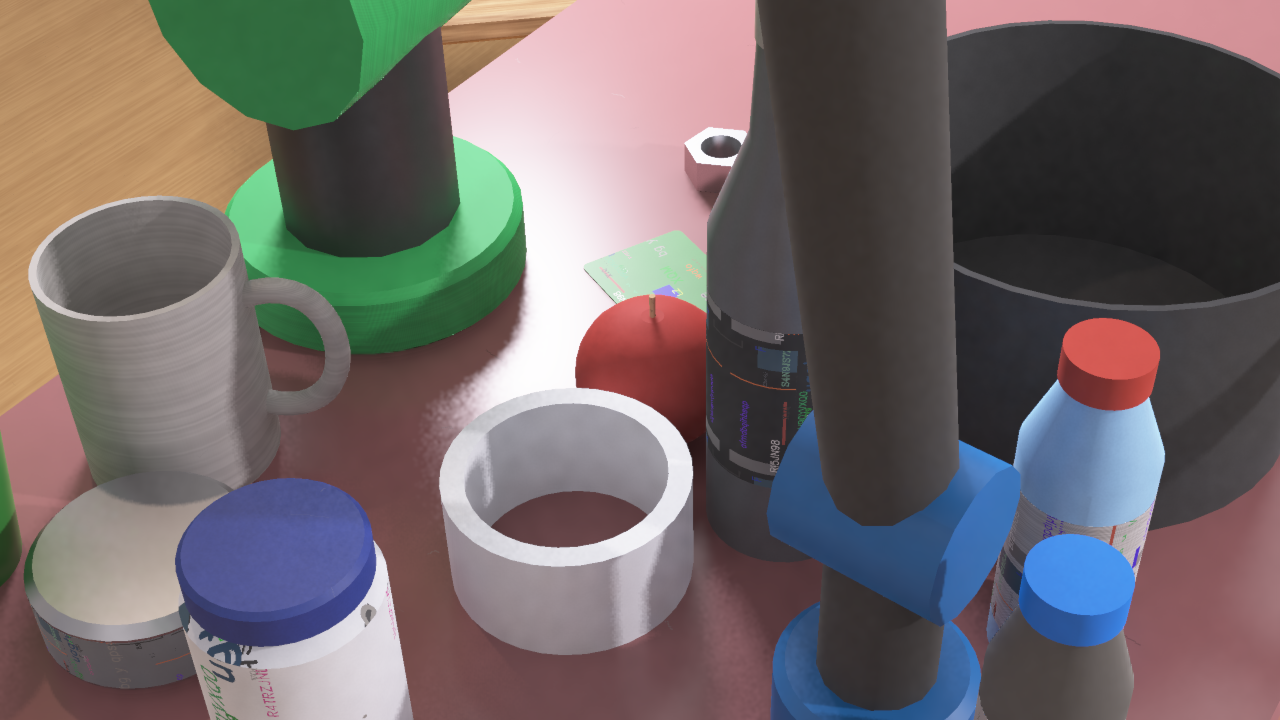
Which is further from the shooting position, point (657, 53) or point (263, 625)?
point (657, 53)

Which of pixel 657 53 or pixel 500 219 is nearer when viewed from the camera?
pixel 500 219

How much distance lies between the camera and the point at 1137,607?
2.103ft

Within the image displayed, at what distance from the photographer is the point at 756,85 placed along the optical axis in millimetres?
552

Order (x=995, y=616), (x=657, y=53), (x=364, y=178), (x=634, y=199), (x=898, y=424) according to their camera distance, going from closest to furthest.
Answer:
(x=898, y=424) < (x=995, y=616) < (x=364, y=178) < (x=634, y=199) < (x=657, y=53)

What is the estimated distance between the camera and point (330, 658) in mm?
507

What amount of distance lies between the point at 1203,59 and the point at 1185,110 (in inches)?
1.03

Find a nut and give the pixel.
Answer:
[712,157]

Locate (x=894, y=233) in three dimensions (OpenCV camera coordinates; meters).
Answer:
(0.060, -0.030, 0.407)

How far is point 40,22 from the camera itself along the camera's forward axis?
2584 millimetres

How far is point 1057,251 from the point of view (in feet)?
2.627

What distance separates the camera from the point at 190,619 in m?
0.514

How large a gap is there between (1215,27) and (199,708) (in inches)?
26.30

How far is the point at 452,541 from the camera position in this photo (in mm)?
627

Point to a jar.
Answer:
(290,607)

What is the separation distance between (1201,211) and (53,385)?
0.514m

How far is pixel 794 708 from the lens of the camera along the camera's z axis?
56.9 cm

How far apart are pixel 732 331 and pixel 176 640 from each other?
0.225 meters

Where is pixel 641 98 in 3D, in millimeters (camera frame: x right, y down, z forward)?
(1, -140, 917)
